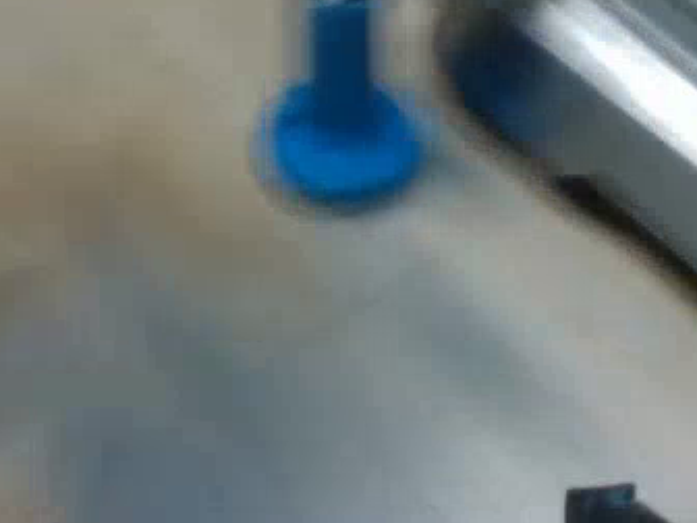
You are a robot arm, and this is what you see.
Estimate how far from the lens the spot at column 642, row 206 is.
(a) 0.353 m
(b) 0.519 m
(a)
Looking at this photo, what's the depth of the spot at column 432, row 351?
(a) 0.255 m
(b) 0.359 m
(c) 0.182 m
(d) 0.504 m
(b)
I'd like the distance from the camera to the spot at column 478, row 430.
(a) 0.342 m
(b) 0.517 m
(a)
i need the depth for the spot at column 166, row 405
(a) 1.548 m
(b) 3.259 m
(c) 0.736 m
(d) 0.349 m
(d)
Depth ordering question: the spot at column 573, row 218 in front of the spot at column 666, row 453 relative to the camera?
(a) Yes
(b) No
(b)
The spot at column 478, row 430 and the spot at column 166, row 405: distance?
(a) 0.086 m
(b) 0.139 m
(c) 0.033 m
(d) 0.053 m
(a)
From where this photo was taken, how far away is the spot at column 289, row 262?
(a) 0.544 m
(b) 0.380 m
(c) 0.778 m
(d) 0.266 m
(b)
